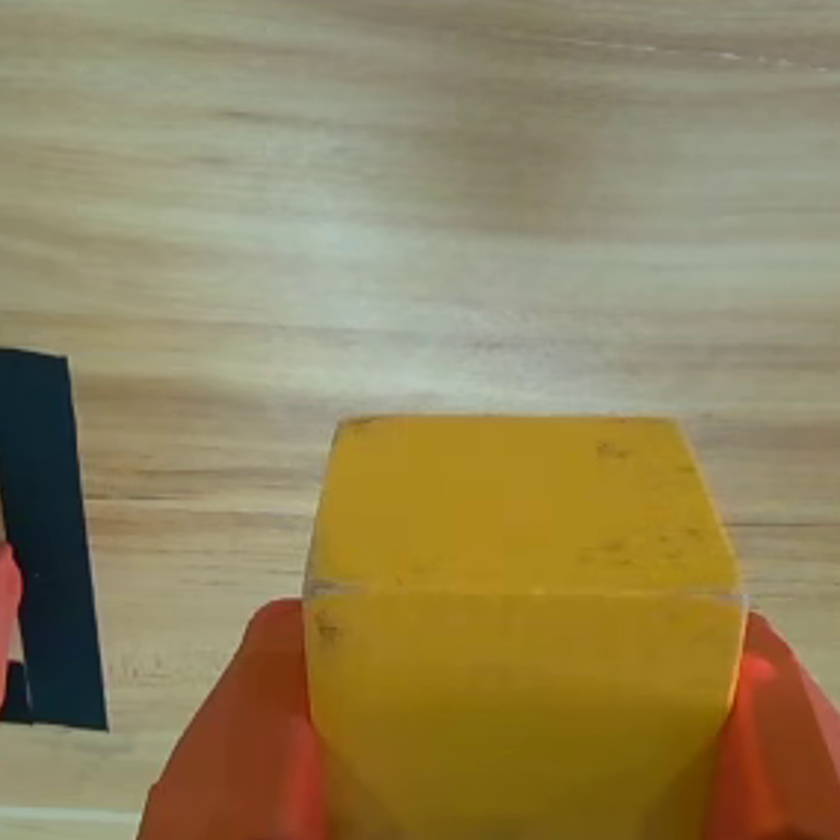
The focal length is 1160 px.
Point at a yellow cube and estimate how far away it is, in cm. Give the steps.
Pixel: (525, 604)
Edge pixels: (309, 652), (737, 652)
Size in the image = 737 − 309 = 428 px
Actual size ≈ 4.3 cm
Distance from the camera = focal length × actual size ÷ size in the image = 1160 × 4.3 ÷ 428 = 11.7 cm
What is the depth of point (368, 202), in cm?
24.0
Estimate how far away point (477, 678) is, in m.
0.116
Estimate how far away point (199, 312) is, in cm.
25.2
